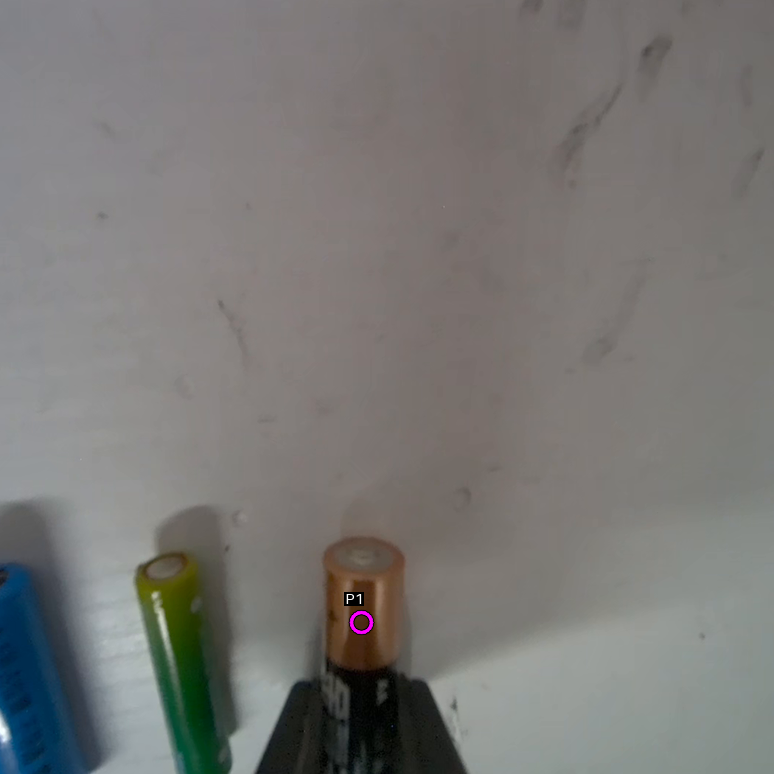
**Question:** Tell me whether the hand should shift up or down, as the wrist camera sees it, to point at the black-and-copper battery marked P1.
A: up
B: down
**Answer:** A: up

